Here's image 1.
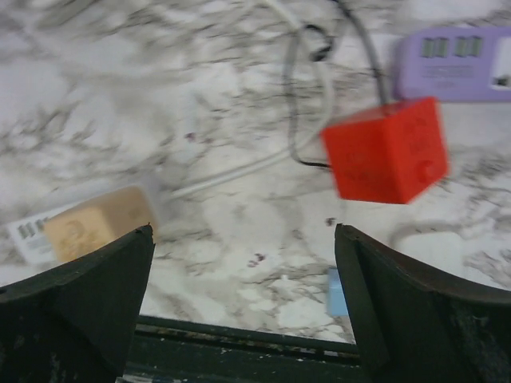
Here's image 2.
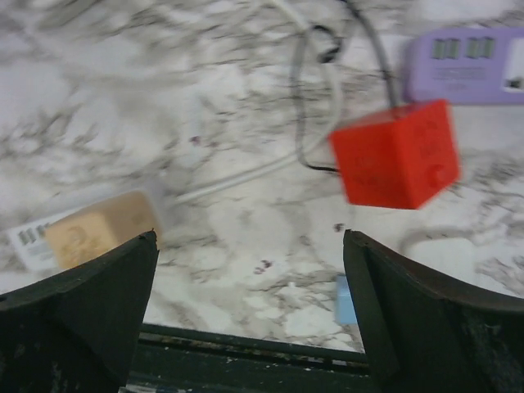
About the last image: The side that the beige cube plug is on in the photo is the left.
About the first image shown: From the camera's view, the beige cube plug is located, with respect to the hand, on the left.
